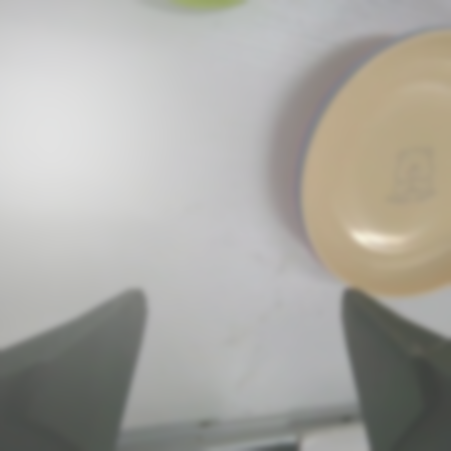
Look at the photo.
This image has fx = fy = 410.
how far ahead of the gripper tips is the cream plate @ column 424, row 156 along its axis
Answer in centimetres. 18.0 cm.
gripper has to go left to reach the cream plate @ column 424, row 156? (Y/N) N.
